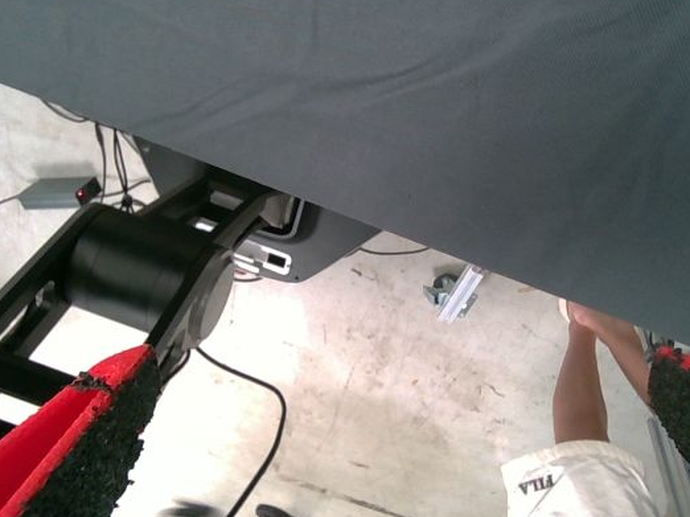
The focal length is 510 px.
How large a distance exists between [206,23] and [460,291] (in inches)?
40.12

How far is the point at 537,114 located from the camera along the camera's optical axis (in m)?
0.22

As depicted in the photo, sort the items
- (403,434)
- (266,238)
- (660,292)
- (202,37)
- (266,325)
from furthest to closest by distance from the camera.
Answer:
(403,434), (266,325), (266,238), (660,292), (202,37)

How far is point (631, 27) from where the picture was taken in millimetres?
188

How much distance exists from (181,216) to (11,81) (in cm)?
49.3

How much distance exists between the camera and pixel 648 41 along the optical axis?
190mm

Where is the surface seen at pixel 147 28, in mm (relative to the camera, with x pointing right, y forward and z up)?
(-94, 236, 109)

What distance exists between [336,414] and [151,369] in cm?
179.0

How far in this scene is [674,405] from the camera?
0.293 ft

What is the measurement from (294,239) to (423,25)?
80.1cm

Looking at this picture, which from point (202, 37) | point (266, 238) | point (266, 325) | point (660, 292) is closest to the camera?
point (202, 37)

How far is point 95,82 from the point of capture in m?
0.26

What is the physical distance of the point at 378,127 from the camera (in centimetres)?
24.0

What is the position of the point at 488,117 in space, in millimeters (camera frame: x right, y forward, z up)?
(65, 224, 64)

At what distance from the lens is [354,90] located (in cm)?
23.1

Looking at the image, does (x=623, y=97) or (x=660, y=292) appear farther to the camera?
(x=660, y=292)

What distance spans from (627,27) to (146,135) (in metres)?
0.23

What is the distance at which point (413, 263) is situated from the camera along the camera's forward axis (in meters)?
1.34

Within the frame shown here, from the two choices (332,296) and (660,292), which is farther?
(332,296)

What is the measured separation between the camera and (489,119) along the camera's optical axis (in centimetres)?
22.5

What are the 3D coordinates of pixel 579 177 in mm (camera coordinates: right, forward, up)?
(110, 232, 38)

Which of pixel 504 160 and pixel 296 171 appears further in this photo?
pixel 296 171

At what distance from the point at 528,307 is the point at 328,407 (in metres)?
0.81
